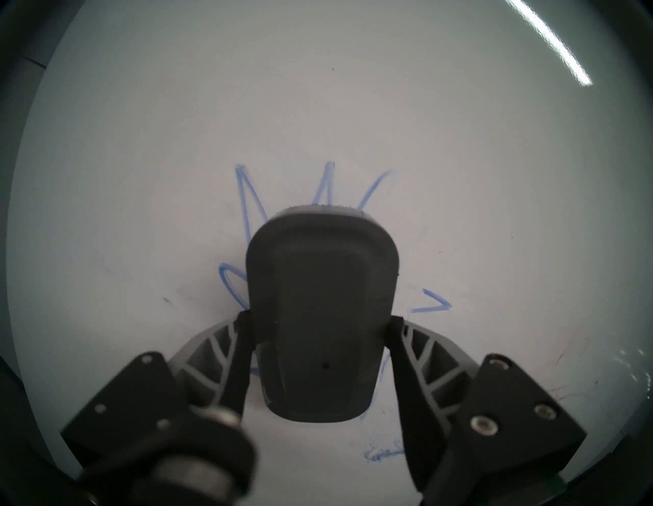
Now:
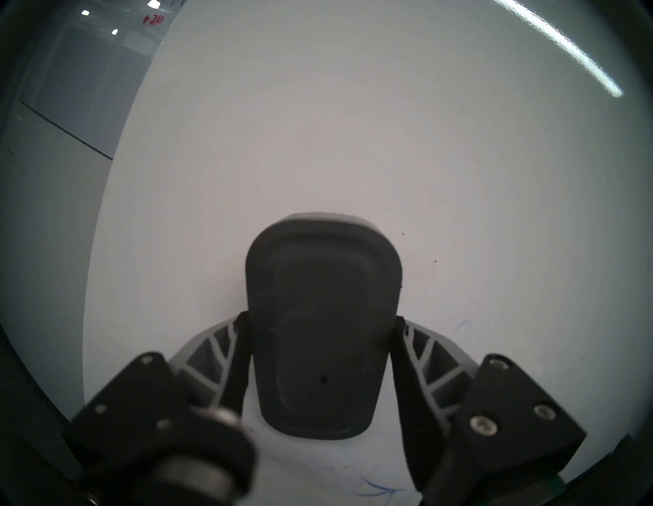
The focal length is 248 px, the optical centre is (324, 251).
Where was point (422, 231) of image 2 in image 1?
[351, 71]
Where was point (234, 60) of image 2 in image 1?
out of view
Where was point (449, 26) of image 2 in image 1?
out of view
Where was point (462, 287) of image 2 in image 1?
[388, 133]
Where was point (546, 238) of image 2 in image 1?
[471, 98]
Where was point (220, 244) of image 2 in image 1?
[145, 79]
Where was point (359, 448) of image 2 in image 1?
hidden
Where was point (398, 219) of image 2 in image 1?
[329, 56]
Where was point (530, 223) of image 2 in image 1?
[456, 80]
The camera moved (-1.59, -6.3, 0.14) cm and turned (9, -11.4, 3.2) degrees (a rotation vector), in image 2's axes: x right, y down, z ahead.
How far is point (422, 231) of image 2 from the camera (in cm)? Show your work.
In image 1: (351, 71)
Lens distortion: too large to triangulate
Depth ≈ 12.3 cm
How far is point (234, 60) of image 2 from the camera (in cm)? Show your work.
In image 1: out of view, so can't triangulate
Depth ≈ 12.0 cm
